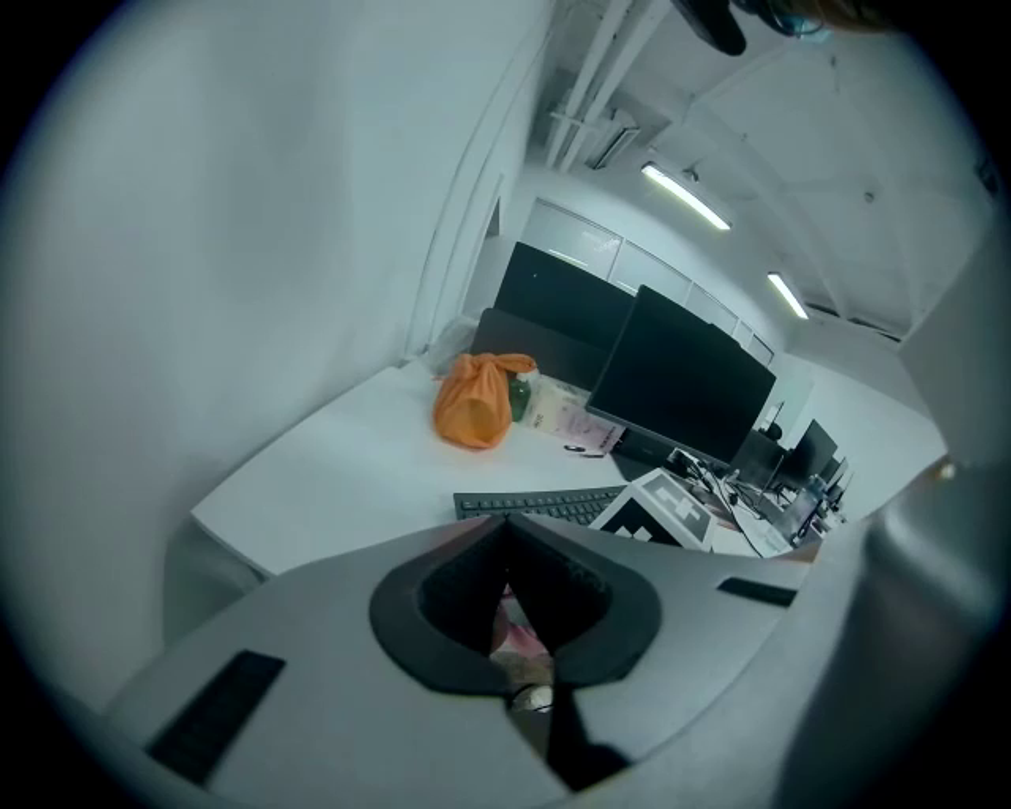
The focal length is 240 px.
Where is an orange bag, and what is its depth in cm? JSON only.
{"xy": [471, 414], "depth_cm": 42.1}
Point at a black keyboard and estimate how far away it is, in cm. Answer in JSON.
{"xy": [580, 506], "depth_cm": 36.9}
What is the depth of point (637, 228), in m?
2.327
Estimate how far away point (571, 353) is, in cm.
63.6
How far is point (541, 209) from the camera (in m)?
2.266
